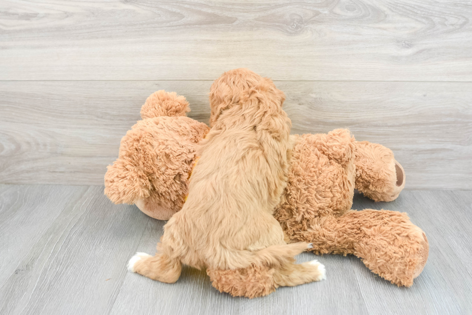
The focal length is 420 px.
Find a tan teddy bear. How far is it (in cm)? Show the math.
Position in the image: (300, 201)
Edge pixels: (119, 148), (423, 232)
Size in pixels = √((423 − 119)² + (232 − 148)²) = 315 px
Actual size ≈ 52.0 cm
Distance from the camera = focal length × actual size / size in pixels = 420 × 52.0 / 315 = 69.3 cm
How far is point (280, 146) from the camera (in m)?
0.620
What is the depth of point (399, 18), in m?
0.727
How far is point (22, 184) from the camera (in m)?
0.919
